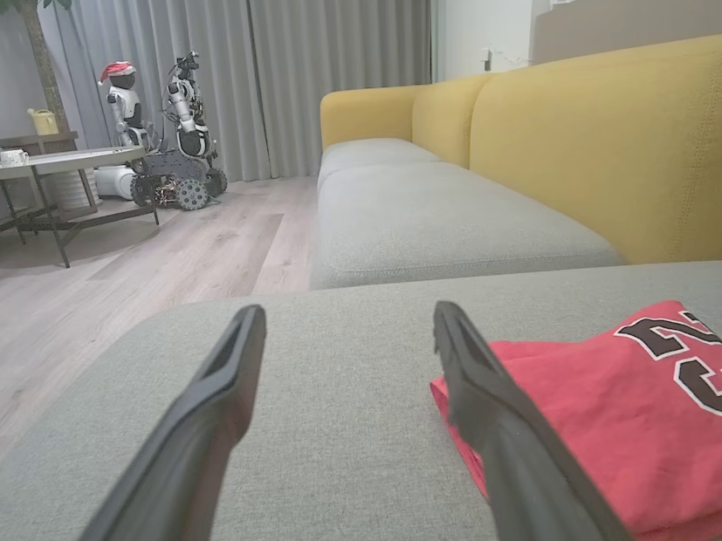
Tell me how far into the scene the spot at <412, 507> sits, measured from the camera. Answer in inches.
10.1in

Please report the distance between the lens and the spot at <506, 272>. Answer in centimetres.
74.8cm

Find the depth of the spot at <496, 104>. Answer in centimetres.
143.6cm

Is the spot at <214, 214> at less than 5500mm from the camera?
yes

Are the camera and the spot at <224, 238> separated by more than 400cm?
no

